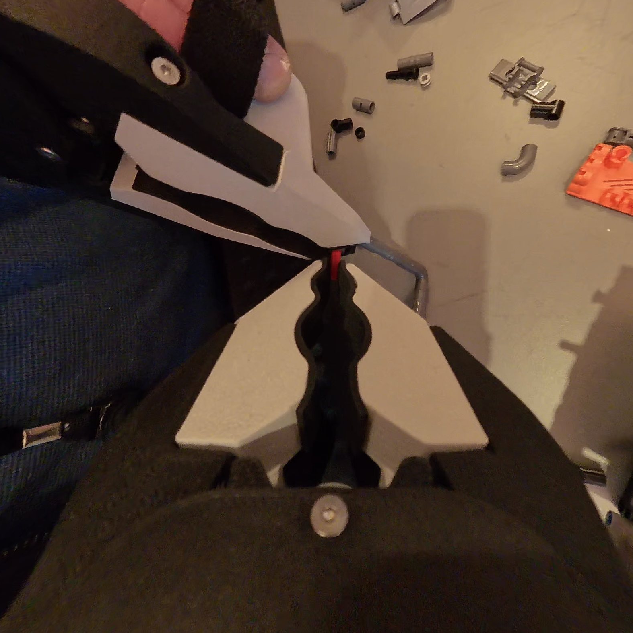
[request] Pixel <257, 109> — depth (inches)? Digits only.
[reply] 4.2
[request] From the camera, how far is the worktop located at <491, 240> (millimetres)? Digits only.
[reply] 189
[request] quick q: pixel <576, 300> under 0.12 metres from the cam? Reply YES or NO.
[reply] NO
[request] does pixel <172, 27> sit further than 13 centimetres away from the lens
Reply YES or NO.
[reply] NO
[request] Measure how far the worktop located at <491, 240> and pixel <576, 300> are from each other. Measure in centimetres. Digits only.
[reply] 5.5
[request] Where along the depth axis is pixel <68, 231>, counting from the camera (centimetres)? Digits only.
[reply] 19.2
